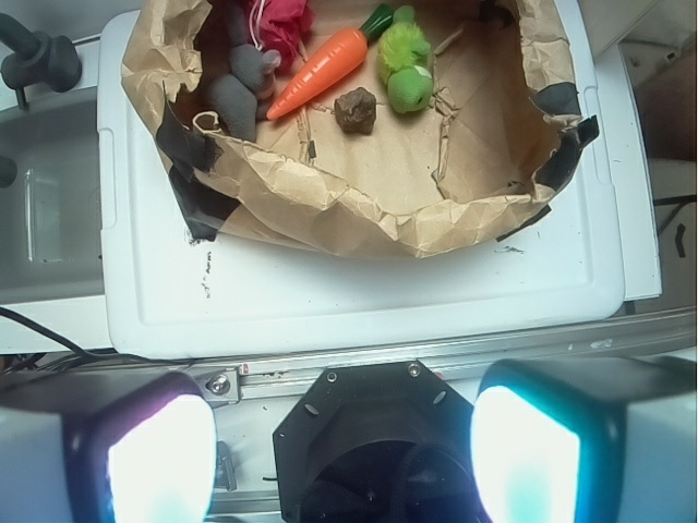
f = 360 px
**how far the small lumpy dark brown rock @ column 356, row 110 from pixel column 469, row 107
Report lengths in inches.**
4 in.

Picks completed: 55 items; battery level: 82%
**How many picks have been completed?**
55 items

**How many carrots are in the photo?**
Just one

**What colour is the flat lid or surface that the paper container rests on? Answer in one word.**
White

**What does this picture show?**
A crumpled brown paper bag with an orange carrot, a small brown lump, a fuzzy green toy and grey and pink items inside sits on a white surface, with parts of a gripper at the bottom of the view.

